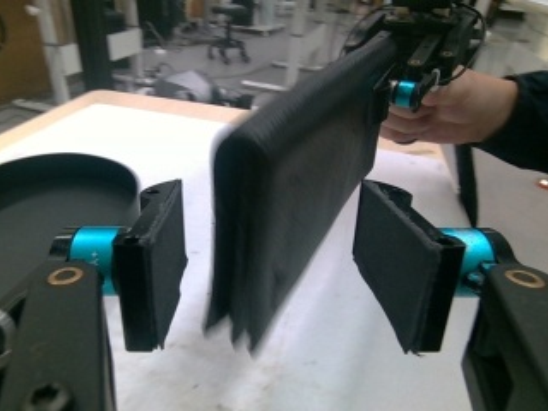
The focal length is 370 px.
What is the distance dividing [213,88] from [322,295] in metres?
1.87

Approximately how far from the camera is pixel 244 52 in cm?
335.4

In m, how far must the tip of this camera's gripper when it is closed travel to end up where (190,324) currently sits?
0.15

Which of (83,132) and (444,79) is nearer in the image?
(444,79)

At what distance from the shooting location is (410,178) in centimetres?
43.3

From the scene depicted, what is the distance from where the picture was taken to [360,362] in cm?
23.1

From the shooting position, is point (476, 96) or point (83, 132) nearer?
point (476, 96)

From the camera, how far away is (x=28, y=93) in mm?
2208

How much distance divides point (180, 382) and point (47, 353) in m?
0.17

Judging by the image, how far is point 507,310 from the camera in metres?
0.06

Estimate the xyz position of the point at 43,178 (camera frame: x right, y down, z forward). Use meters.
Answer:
(-0.227, -0.026, 0.346)

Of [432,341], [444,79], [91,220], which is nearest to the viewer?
[432,341]

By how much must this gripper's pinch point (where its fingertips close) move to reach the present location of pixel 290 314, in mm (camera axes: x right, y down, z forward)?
(12, 67, 141)

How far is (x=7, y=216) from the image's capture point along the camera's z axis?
304mm

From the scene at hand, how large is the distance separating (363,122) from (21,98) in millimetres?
2633

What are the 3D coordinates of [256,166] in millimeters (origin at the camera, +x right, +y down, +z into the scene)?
(-5, -11, 106)

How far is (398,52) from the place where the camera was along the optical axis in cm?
26.4

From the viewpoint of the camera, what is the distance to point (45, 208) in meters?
0.32

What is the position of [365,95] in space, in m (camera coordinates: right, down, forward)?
(0.049, -0.059, 0.205)

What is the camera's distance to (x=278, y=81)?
2.88 m

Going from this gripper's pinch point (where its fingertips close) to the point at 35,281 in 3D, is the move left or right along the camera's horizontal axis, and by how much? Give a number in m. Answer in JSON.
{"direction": "left", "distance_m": 0.042}

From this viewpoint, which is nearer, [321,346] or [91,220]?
[321,346]

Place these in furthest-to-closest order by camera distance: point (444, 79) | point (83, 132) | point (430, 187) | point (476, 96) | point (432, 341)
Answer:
point (83, 132), point (430, 187), point (476, 96), point (444, 79), point (432, 341)

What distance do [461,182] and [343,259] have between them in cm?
18.9

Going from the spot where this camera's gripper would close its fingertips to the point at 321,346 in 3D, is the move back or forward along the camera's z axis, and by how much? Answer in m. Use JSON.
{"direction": "forward", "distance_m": 0.123}

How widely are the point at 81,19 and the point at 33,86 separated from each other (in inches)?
56.24

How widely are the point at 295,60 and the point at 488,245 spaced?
2.72 m
